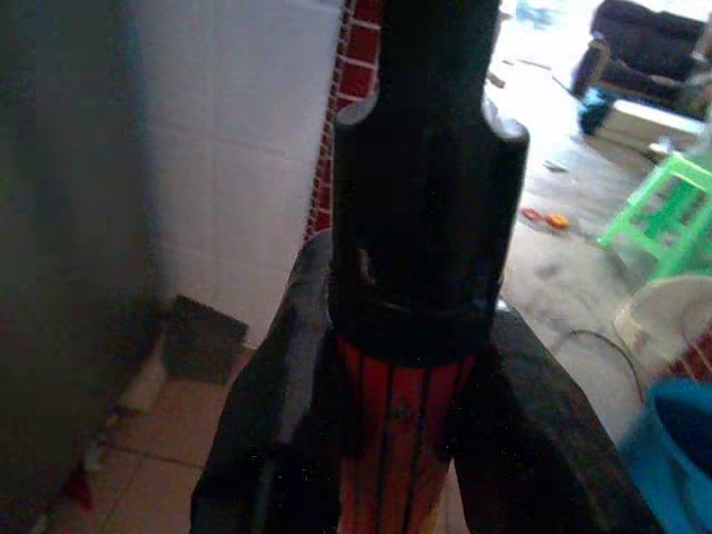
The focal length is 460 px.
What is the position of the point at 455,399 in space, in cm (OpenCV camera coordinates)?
(1.5, 2.0, 6.7)

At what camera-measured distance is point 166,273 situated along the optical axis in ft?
2.900

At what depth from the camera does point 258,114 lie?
2.333ft

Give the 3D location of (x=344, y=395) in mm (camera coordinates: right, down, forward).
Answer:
(-2, 20, 66)

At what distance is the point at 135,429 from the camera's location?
2.710 feet

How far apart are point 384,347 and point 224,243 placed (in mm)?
845

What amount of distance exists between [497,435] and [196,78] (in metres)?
0.755

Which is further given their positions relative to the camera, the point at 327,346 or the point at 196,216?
the point at 196,216

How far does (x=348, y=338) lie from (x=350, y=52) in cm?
64.5

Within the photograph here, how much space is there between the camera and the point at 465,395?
0.068 meters

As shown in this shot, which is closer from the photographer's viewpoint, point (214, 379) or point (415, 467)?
point (415, 467)

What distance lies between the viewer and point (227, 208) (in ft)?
2.693

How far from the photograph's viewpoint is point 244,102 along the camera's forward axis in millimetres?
706

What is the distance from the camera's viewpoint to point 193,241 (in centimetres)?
87.4

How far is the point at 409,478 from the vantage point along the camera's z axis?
0.075 meters

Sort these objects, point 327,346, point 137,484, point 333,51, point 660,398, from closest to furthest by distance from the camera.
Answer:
point 327,346 → point 333,51 → point 137,484 → point 660,398

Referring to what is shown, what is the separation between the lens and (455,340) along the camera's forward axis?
6.1 cm

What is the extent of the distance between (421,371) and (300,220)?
29.84 inches

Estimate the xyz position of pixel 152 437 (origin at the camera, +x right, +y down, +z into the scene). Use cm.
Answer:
(-37.2, 32.0, 82.2)

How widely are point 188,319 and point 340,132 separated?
954 mm

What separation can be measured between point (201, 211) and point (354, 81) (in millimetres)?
374

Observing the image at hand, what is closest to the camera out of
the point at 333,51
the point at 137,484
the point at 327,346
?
the point at 327,346

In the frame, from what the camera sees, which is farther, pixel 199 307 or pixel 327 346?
pixel 199 307
